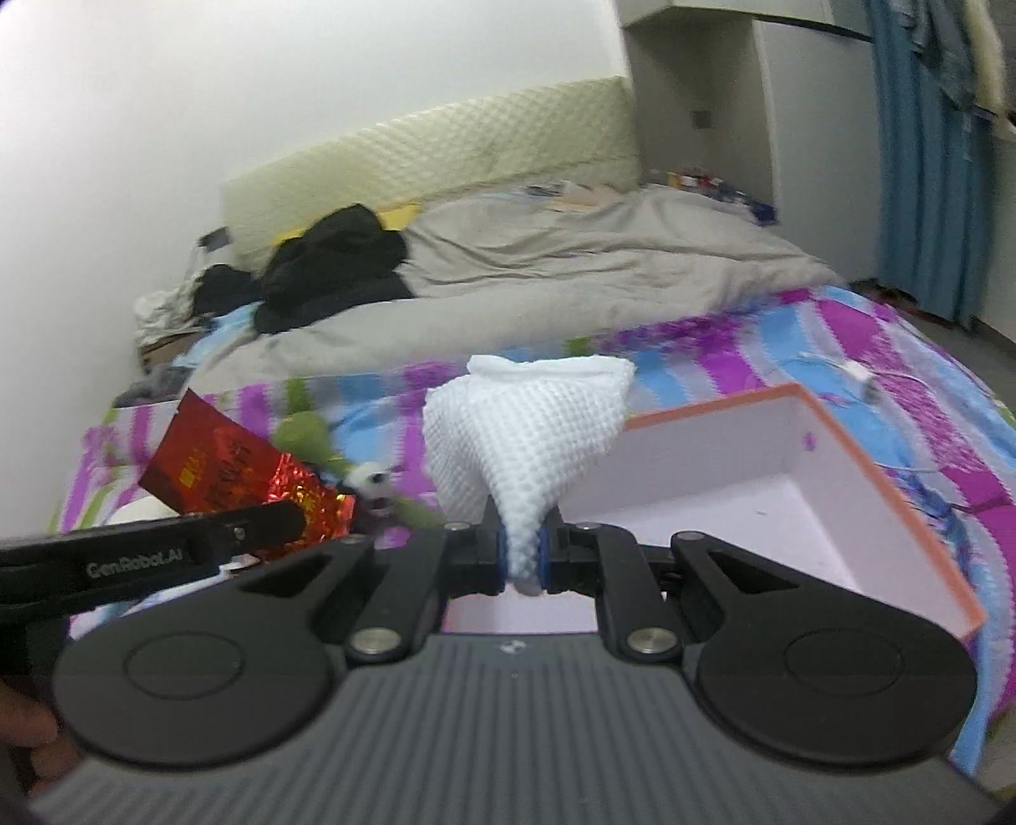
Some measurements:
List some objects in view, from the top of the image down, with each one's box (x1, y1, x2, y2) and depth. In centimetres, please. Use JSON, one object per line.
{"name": "white wardrobe", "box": [615, 0, 881, 280], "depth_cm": 132.2}
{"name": "cream padded headboard", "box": [222, 77, 638, 268], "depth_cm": 171.5}
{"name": "gray blanket", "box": [191, 187, 838, 392], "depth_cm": 101.2}
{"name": "black jacket", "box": [254, 204, 412, 333], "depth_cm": 104.7}
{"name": "white power adapter", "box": [836, 359, 879, 404], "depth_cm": 49.5}
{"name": "white storage box", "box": [445, 384, 986, 638], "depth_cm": 44.9}
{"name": "green plush toy", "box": [271, 411, 444, 529], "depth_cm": 65.8}

